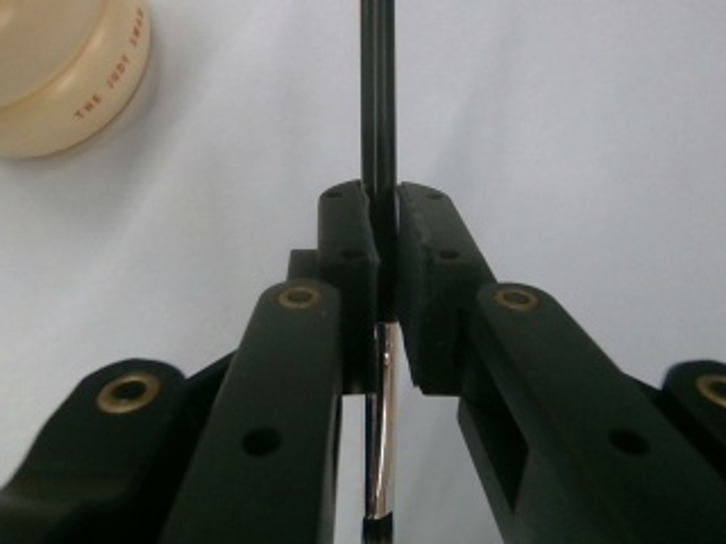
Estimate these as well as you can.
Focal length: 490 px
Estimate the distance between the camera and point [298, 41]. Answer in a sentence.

The distance between the camera and point [298, 41] comes out to 21.2 cm.

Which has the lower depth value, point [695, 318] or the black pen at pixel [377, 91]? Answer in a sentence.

Point [695, 318] and the black pen at pixel [377, 91] differ in depth, and the closer of them is the black pen at pixel [377, 91].

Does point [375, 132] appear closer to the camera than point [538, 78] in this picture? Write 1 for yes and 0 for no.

1

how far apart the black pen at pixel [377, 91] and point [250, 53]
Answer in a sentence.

The segment joining the black pen at pixel [377, 91] and point [250, 53] has a length of 13.6 cm.

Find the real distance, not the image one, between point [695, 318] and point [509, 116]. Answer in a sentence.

The real-world distance between point [695, 318] and point [509, 116] is approximately 9.8 cm.

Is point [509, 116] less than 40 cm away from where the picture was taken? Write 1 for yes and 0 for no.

1

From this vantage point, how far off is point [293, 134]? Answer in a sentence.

The range from the camera to point [293, 134] is 20.1 cm.

